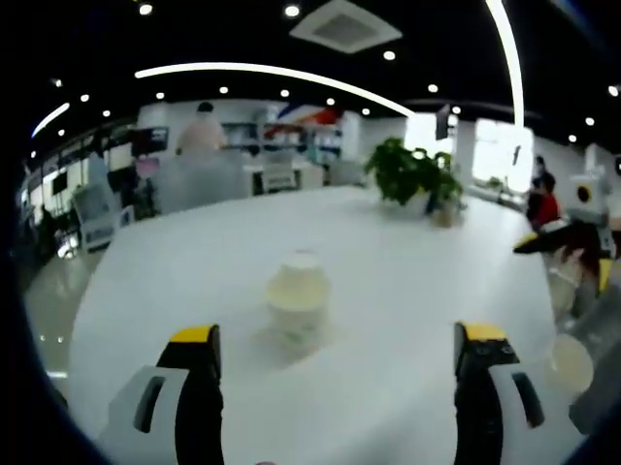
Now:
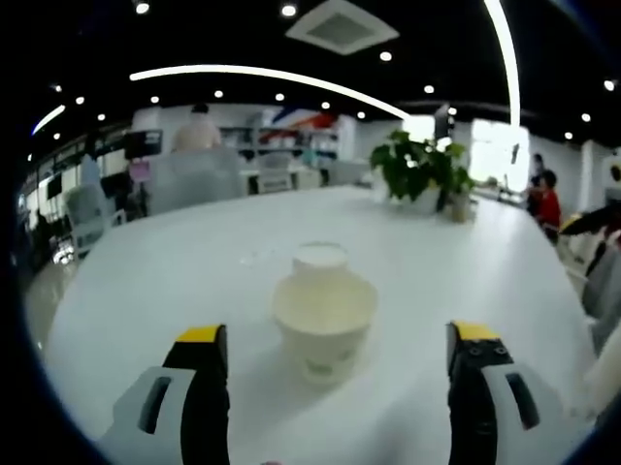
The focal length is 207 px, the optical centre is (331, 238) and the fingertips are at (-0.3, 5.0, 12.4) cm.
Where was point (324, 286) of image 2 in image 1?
[308, 287]
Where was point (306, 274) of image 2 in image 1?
[291, 276]
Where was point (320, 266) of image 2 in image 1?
[303, 268]
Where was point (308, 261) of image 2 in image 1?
[293, 264]
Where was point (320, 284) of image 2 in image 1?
[304, 285]
